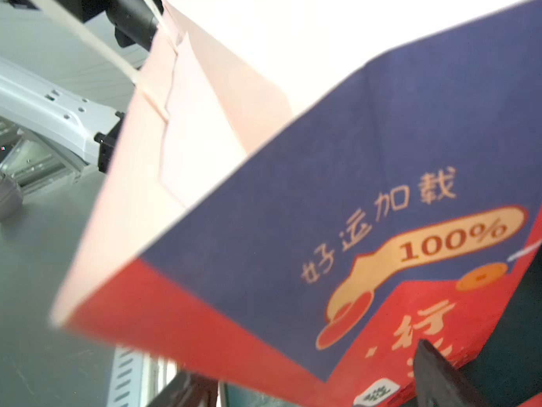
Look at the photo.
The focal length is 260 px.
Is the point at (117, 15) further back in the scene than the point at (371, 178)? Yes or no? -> Yes.
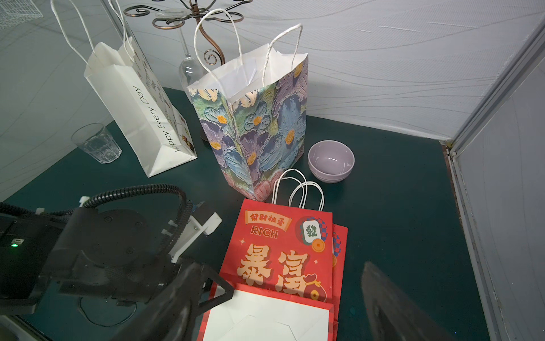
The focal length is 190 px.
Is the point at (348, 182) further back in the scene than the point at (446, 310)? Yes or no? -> Yes.
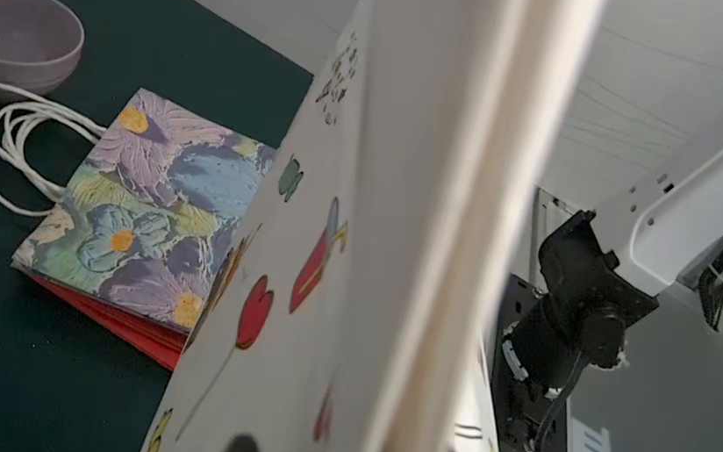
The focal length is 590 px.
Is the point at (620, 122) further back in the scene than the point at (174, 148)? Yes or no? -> Yes.
